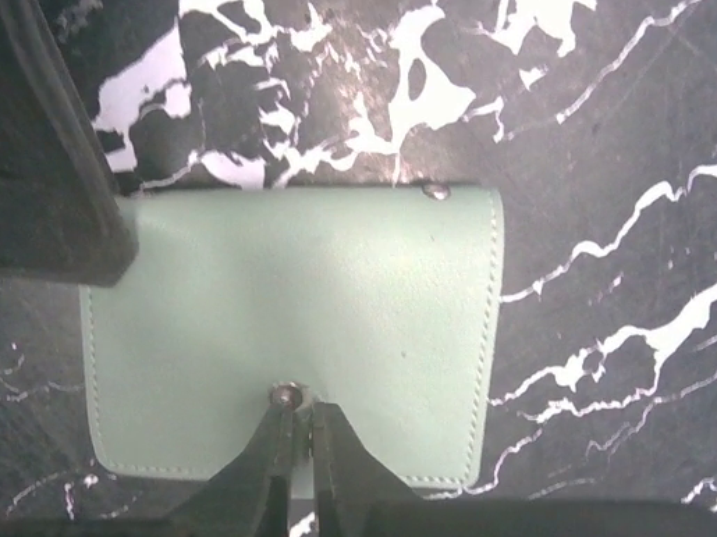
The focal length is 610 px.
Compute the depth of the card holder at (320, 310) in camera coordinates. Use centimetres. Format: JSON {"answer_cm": 15.2}
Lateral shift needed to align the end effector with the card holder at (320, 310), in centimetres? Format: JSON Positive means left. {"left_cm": -0.4}
